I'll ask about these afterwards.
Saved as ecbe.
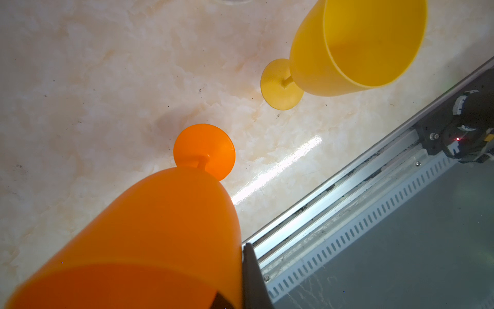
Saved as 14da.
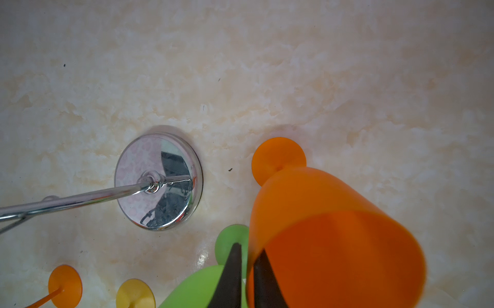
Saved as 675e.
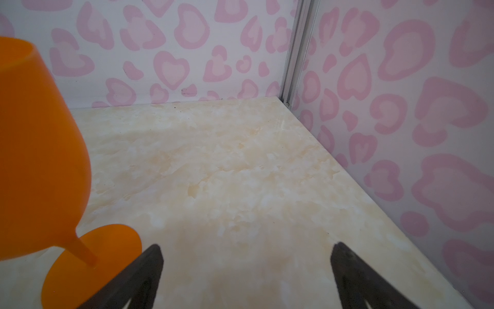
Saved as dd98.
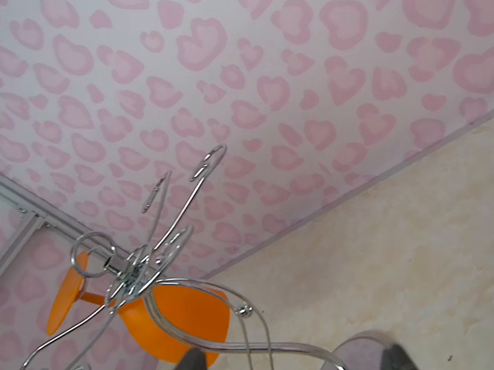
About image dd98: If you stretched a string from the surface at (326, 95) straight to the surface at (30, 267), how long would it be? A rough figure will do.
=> Approximately 75 centimeters
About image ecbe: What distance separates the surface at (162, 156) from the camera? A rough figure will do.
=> Approximately 27 centimeters
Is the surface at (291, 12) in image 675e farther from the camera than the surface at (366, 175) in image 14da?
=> Yes
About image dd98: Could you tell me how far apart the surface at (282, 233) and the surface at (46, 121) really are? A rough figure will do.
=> Approximately 53 centimeters
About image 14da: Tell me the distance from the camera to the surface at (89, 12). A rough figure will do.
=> Approximately 32 centimeters
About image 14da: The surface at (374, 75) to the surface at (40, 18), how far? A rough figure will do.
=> Approximately 61 centimeters
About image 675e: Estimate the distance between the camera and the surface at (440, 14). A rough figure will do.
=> Approximately 21 centimeters
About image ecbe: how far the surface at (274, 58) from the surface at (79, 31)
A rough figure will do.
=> Approximately 27 centimeters
